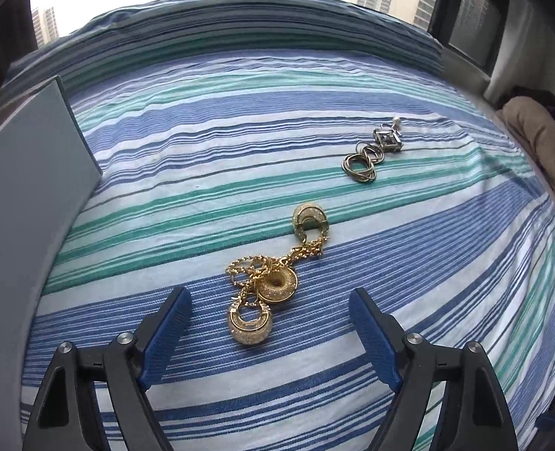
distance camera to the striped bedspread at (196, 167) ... 167 mm.
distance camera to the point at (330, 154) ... 189 mm.
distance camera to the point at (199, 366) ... 97 mm.
